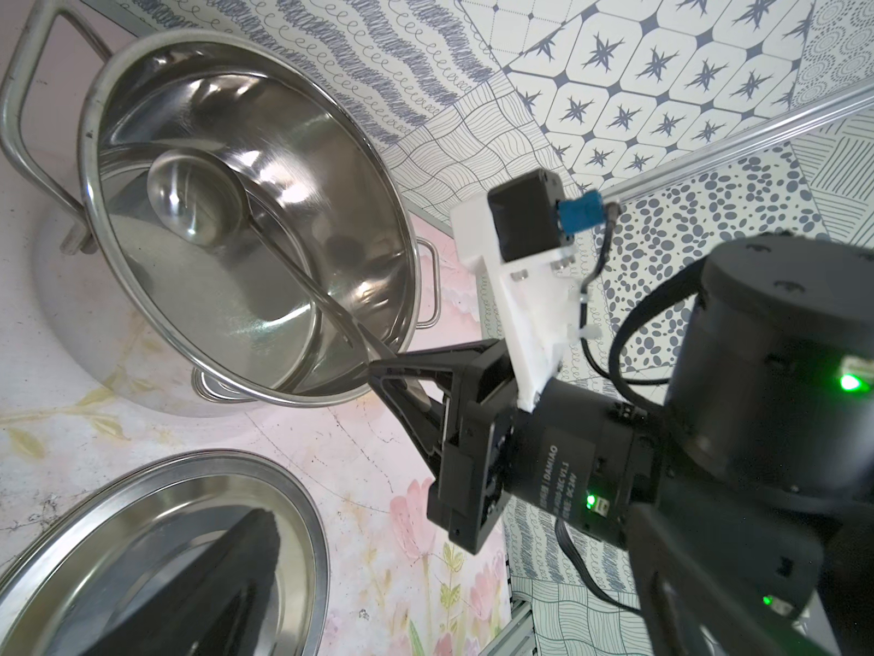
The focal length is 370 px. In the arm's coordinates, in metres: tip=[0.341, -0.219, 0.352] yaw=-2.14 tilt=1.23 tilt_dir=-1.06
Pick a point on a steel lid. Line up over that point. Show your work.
Steel lid: pixel (128, 538)
Spot straight below the gripper: (89, 537)
Error right in the picture ≈ 0.023 m
Error up in the picture ≈ -0.001 m
Picture right, in the arm's axes = (cos(yaw), sin(yaw)) = (cos(-2.14), sin(-2.14)) = (-0.539, -0.842)
Picture up, in the arm's axes = (-sin(yaw), cos(yaw)) = (0.842, -0.539)
Move = error right × picture right + error up × picture up = 0.023 × (-0.539, -0.842) + (-0.001) × (0.842, -0.539) = (-0.013, -0.019) m
Target = tip + move = (0.341, -0.219) + (-0.013, -0.019) = (0.328, -0.238) m
Length of the move = √((-0.013)² + (-0.019)²) = 0.023 m
Lined up before the move (within 0.02 m)? 0.023 ≥ 0.02, so no
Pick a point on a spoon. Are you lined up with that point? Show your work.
Spoon: pixel (198, 197)
Spot straight below the gripper: (89, 537)
Error right in the picture ≈ -0.039 m, ignoring height (the point only appears right of the landing spot because of the viewpoint)
Error up in the picture ≈ 0.219 m
Picture right, in the arm's axes = (cos(yaw), sin(yaw)) = (cos(-2.14), sin(-2.14)) = (-0.539, -0.842)
Picture up, in the arm's axes = (-sin(yaw), cos(yaw)) = (0.842, -0.539)
Move = error right × picture right + error up × picture up = -0.039 × (-0.539, -0.842) + 0.219 × (0.842, -0.539) = (0.205, -0.085) m
Target = tip + move = (0.341, -0.219) + (0.205, -0.085) = (0.546, -0.304) m
Length of the move = √(0.205² + (-0.085)²) = 0.222 m
Lined up (within 0.02 m)? 0.222 ≥ 0.02, so no
